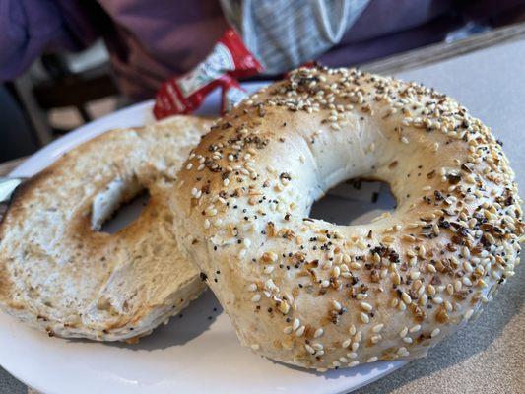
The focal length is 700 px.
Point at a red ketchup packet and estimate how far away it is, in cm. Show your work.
Pixel: (209, 79)
Edge pixels: (154, 114), (250, 52)
Size in the image = √((250 − 154)² + (114 − 52)²) = 114 px
Real size ≈ 5.5 cm
Distance = focal length × real size ÷ size in the image = 700 × 5.5 ÷ 114 = 33.8 cm
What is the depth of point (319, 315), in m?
0.233
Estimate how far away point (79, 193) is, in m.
0.304
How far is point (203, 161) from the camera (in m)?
0.265
